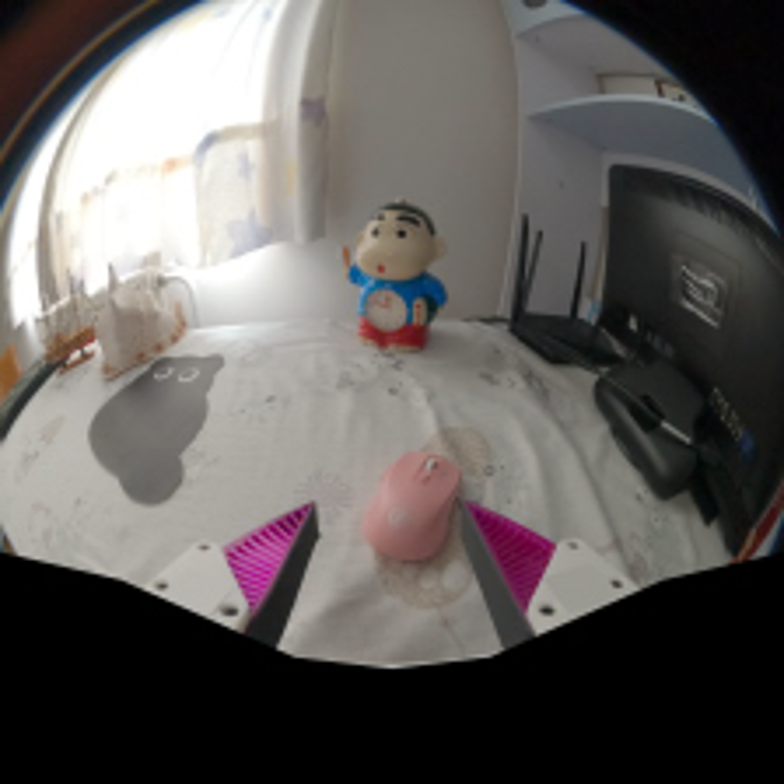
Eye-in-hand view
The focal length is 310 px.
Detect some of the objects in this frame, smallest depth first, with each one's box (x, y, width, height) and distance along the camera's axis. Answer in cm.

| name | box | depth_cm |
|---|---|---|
| pink computer mouse | [364, 452, 98, 108] | 21.0 |
| gray bear-shaped mat | [88, 354, 136, 150] | 27.9 |
| cartoon boy figurine | [343, 200, 105, 150] | 36.7 |

